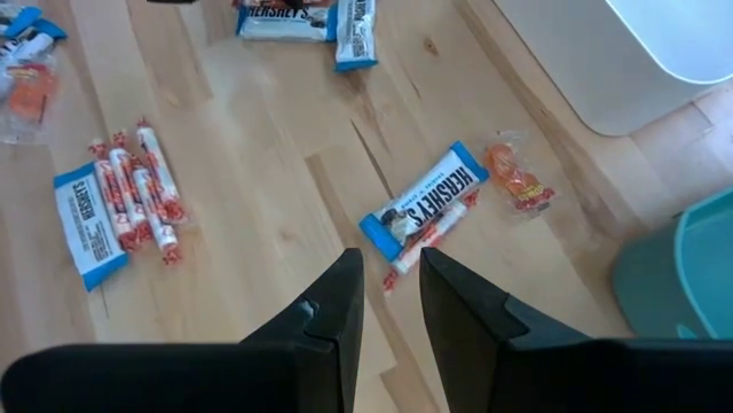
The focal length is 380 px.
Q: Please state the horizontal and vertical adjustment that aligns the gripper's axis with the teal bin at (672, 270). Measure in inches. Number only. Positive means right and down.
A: (5.2, 1.3)
